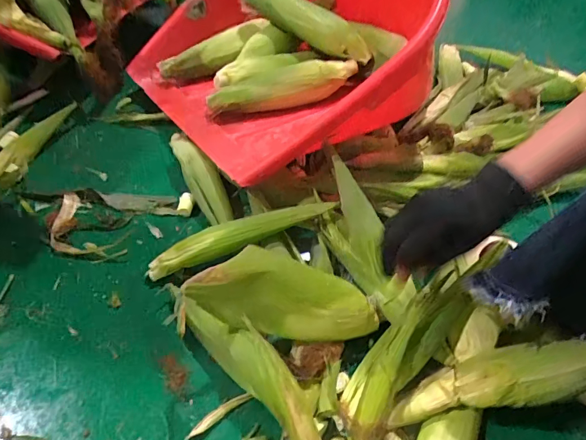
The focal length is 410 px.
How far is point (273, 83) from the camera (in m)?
0.662
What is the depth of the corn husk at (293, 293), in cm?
45.9
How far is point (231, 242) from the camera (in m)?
0.532
